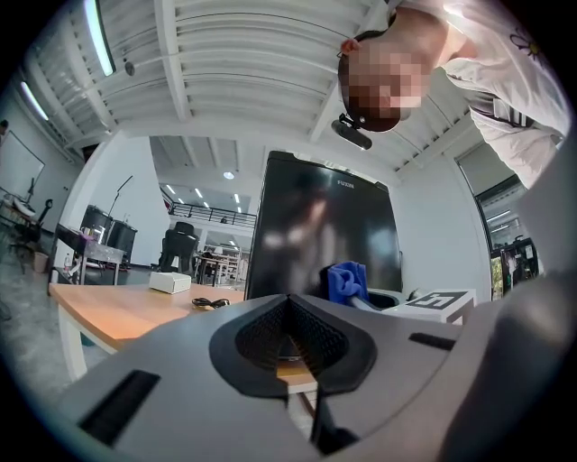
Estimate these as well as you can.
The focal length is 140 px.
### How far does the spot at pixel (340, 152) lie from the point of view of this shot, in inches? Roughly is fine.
77 in

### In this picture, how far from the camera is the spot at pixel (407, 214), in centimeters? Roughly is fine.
202 cm

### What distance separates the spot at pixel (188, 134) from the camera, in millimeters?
1589 mm

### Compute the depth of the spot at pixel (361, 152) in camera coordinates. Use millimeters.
2050 mm

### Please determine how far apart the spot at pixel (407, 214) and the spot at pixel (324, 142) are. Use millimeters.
1987 mm

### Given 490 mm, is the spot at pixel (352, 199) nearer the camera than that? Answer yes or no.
Yes

